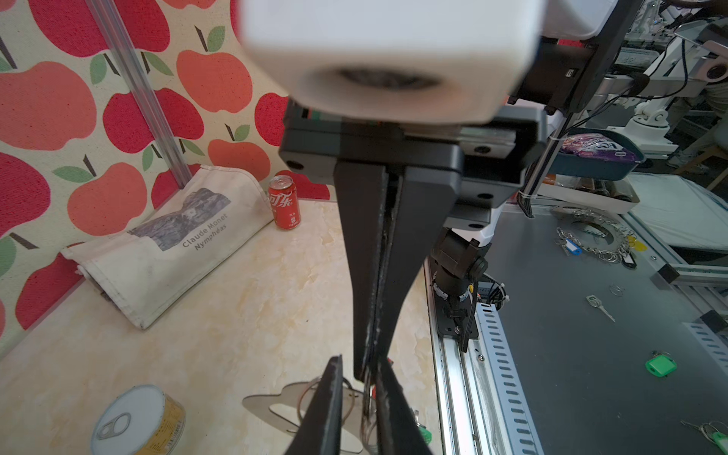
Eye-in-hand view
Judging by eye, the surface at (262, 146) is 28.5 inches from the camera.
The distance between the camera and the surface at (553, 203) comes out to 28.3 inches.
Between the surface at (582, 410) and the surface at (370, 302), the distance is 19.0 inches.
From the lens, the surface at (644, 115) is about 36.6 inches away.
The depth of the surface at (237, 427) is 13.9 inches.
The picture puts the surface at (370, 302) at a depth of 3.7 inches.
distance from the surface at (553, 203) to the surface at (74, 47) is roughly 46.8 inches
